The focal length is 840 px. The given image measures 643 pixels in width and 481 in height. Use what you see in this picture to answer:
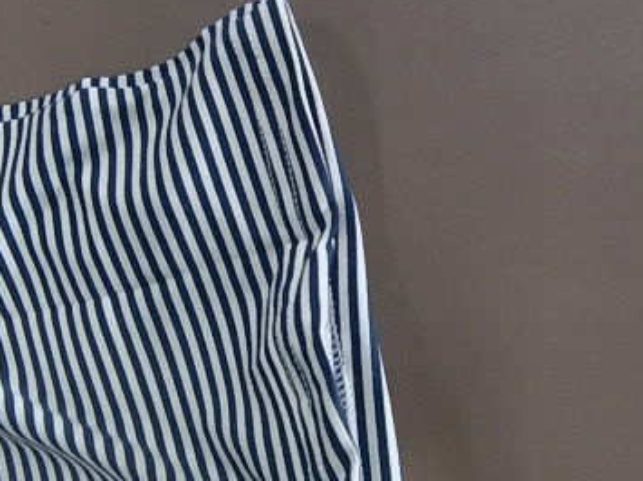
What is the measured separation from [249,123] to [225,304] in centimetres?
6.2

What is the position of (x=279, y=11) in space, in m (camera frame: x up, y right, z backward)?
(0.077, -0.014, -0.288)

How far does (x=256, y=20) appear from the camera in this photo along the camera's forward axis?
290 mm

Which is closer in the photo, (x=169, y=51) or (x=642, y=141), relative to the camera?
(x=642, y=141)

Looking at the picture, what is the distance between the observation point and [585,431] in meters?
0.27

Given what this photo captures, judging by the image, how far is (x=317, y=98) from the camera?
0.28 metres

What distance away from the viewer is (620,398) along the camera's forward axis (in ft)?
0.88

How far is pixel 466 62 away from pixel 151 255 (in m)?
0.13

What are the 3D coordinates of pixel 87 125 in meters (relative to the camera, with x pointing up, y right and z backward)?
(0.040, -0.083, -0.299)

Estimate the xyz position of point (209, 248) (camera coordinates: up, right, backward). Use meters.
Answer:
(-0.003, -0.038, -0.286)

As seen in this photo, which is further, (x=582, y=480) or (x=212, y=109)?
(x=212, y=109)

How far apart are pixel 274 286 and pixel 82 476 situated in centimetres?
9.6

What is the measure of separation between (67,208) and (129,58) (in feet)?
0.20

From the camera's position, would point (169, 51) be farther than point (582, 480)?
Yes

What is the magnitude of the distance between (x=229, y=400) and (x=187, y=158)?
0.275ft

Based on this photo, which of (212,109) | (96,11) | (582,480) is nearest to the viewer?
(582,480)

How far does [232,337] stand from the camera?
285mm

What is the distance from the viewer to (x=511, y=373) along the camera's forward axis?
0.28 meters

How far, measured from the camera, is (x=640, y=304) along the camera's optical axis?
0.891ft

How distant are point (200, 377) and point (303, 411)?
0.134 feet

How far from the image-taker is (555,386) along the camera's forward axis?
0.27m

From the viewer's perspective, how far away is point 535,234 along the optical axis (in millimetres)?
279

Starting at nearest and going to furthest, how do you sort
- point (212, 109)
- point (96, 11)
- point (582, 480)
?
point (582, 480)
point (212, 109)
point (96, 11)
